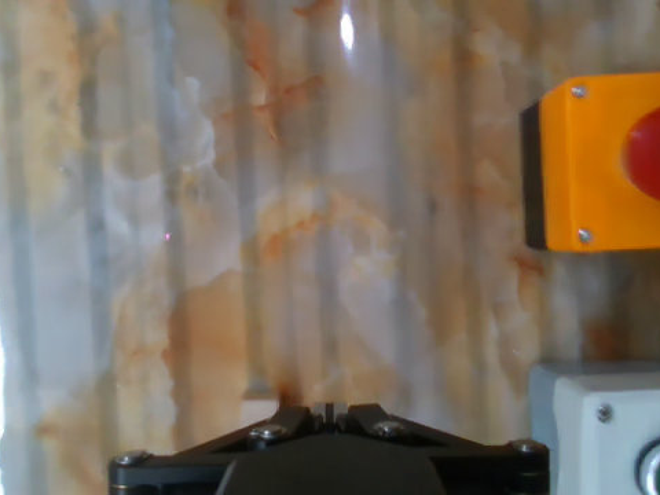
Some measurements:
> What's the depth of the spot at pixel (459, 326) in this frame?
35.5cm
> How far does the camera sit from the spot at pixel (327, 336)?
35.4cm
> For the log: distance between the spot at pixel (151, 366) and the spot at pixel (557, 272)?
23.7cm
> What's the camera's distance to the spot at pixel (553, 194)?
30.4cm
> How far back from the lens is the spot at pixel (557, 272)?
35.4cm
